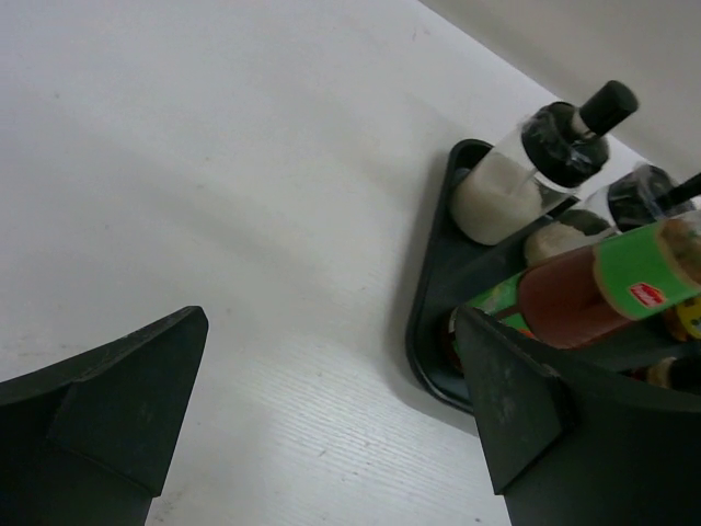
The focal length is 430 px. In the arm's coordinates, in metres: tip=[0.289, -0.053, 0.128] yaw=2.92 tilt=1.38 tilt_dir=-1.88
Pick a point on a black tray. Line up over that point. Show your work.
Black tray: pixel (461, 267)
Going straight down, the gripper lands at: (251, 385)
Gap right in the image ≈ 0.158 m
Gap up in the image ≈ 0.103 m
Image right, in the arm's axes = (cos(yaw), sin(yaw)) = (cos(2.92), sin(2.92)) = (-0.976, 0.220)
Image up, in the arm's axes = (-sin(yaw), cos(yaw)) = (-0.220, -0.976)
Move = gap right × image right + gap up × image up = 0.158 × (-0.976, 0.220) + 0.103 × (-0.220, -0.976) = (-0.177, -0.066) m
Target = tip + move = (0.289, -0.053) + (-0.177, -0.066) = (0.112, -0.119) m
Distance to move = √((-0.177)² + (-0.066)²) = 0.189 m
Lined up before moving (within 0.02 m)? 0.189 ≥ 0.02, so no
